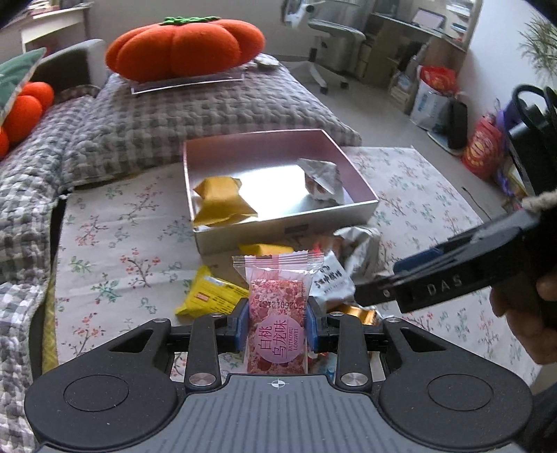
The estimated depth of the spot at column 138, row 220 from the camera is 32.8 cm.
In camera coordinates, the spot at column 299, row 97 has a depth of 48.5 cm.
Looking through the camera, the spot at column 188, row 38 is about 35.3 cm away.
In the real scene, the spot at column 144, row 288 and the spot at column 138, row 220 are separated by 10.8 cm, point to point.
